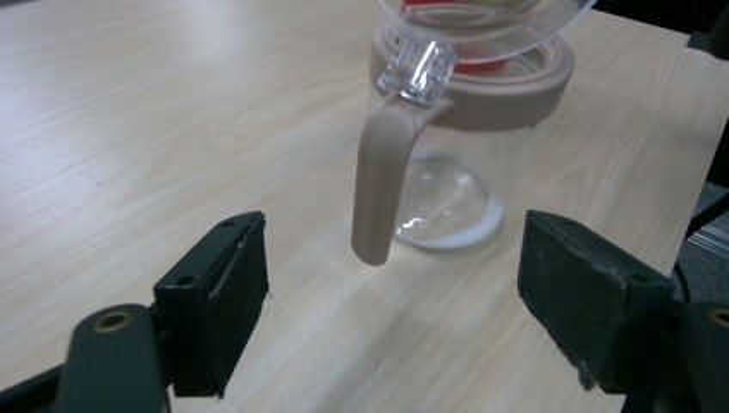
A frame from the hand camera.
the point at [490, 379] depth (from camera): 151 mm
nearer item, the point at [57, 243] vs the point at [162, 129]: the point at [57, 243]
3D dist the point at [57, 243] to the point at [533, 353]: 231 mm
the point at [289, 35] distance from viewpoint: 369 mm
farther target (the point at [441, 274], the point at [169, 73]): the point at [169, 73]
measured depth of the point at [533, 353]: 158 mm
